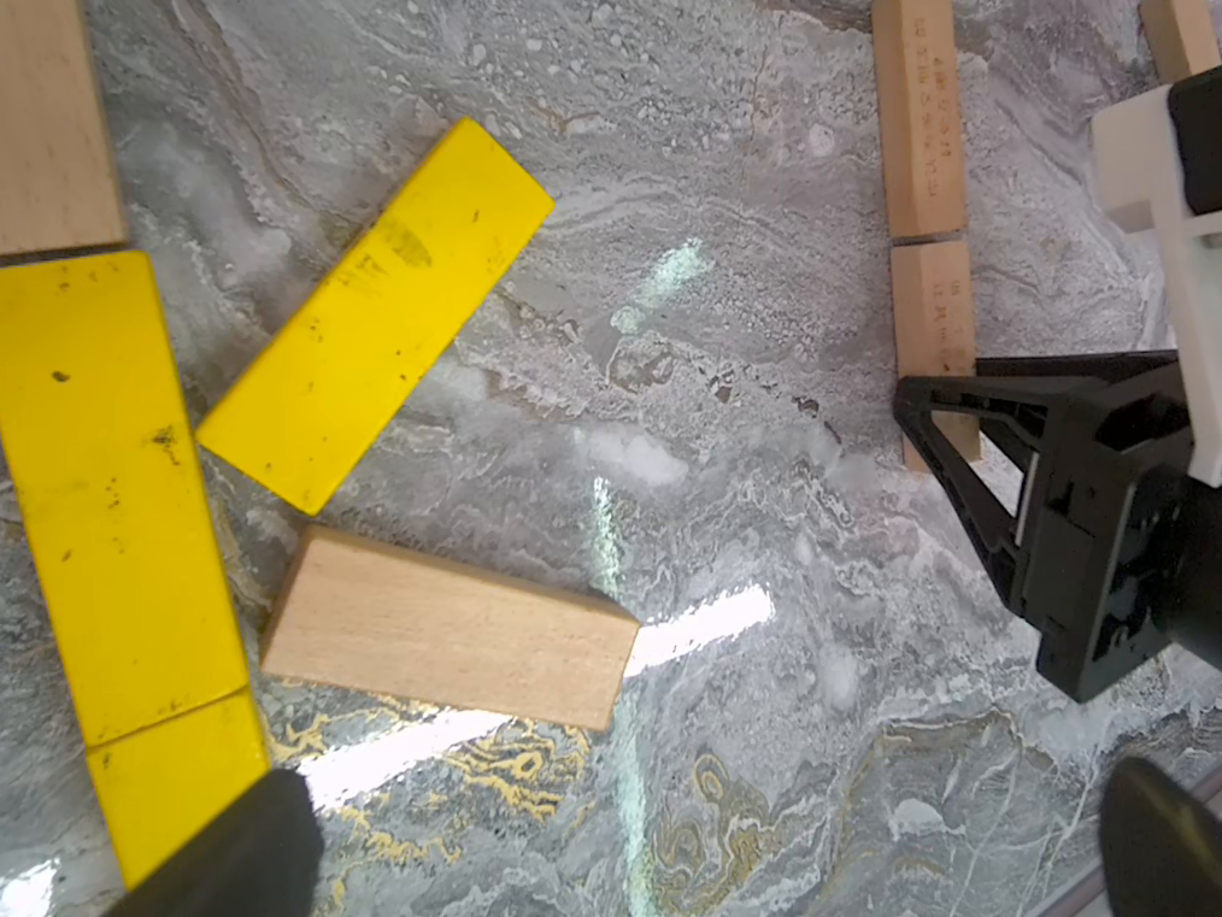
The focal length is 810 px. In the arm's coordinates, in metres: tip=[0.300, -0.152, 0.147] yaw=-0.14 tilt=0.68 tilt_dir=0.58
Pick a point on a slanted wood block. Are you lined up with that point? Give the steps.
Slanted wood block: at (453, 625)
Where the gripper would land if it went straight down: (441, 530)
Gap right in the image: about 0.000 m
Gap up in the image: about -0.018 m
Image right, in the arm's axes = (cos(yaw), sin(yaw)) = (cos(-0.14), sin(-0.14)) = (0.990, -0.140)
Image up, in the arm's axes = (-sin(yaw), cos(yaw)) = (0.140, 0.990)
Move = gap right * image right + gap up * image up = 0.000 * (0.990, -0.140) + (-0.018) * (0.140, 0.990) = (-0.003, -0.018) m
Target = tip + move = (0.300, -0.152) + (-0.003, -0.018) = (0.297, -0.170) m
Length of the move = sqrt((-0.003)^2 + (-0.018)^2) = 0.018 m
Lined up (within 0.02 m)? 0.018 < 0.02, so yes
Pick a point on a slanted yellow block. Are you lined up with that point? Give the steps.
Slanted yellow block: at (377, 312)
Where the gripper would land if it went straight down: (441, 530)
Gap right in the image: about -0.017 m
Gap up in the image: about 0.053 m
Image right, in the arm's axes = (cos(yaw), sin(yaw)) = (cos(-0.14), sin(-0.14)) = (0.990, -0.140)
Image up, in the arm's axes = (-sin(yaw), cos(yaw)) = (0.140, 0.990)
Move = gap right * image right + gap up * image up = -0.017 * (0.990, -0.140) + 0.053 * (0.140, 0.990) = (-0.009, 0.055) m
Target = tip + move = (0.300, -0.152) + (-0.009, 0.055) = (0.291, -0.097) m
Length of the move = sqrt((-0.009)^2 + 0.055^2) = 0.056 m
Lined up (within 0.02 m)? 0.056 >= 0.02, so no
